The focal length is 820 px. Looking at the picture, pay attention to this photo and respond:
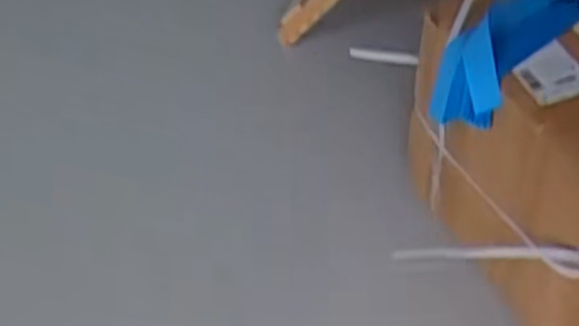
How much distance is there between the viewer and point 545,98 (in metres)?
1.02

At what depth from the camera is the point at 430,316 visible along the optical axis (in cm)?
110.5

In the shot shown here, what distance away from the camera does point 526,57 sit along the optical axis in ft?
3.48

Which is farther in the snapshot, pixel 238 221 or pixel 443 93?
pixel 238 221

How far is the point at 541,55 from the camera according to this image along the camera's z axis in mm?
1049

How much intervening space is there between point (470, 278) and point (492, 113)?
0.699 ft

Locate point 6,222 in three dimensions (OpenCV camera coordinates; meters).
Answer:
(-0.601, 0.128, 1.782)

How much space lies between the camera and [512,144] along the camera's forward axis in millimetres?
994

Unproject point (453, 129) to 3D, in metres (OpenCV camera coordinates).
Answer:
(0.215, -0.044, 1.075)

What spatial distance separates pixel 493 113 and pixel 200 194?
68.9 centimetres

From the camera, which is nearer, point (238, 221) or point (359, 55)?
point (359, 55)

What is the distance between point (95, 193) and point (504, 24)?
0.92 meters

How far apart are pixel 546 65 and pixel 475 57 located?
0.09 meters

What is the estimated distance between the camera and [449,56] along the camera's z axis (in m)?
1.10

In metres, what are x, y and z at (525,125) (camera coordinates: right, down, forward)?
(0.282, -0.044, 0.976)

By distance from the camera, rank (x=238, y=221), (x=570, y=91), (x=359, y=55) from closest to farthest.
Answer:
(x=570, y=91) → (x=359, y=55) → (x=238, y=221)

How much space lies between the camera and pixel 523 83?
1023 mm

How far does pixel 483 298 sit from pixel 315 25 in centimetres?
82.2

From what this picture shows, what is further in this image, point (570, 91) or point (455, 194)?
point (455, 194)

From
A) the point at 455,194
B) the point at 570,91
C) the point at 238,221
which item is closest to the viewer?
the point at 570,91

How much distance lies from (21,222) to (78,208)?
17.0 cm

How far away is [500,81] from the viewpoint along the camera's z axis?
1041mm

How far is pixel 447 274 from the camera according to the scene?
1046mm
